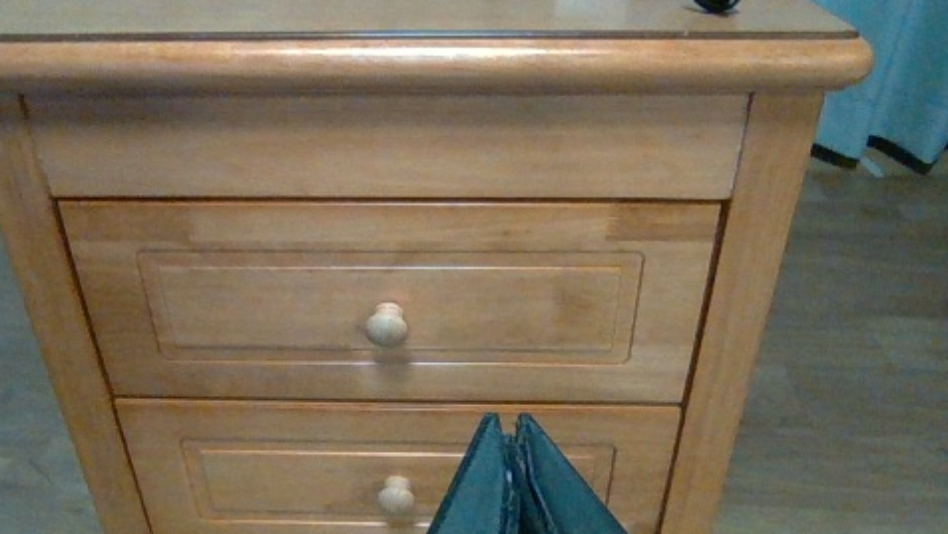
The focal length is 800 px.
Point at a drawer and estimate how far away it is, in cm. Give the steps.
Position in the image: (216, 299)
Edges: (86, 299), (701, 302)
Size in the image = sqrt((701 - 86)^2 + (302 - 299)^2) = 615 px
True size: about 36.3 cm
Depth = focal length * true size / size in the image = 800 * 36.3 / 615 = 47.2 cm
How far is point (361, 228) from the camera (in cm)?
44.0
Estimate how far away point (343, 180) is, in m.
0.424
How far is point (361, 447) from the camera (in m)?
0.528
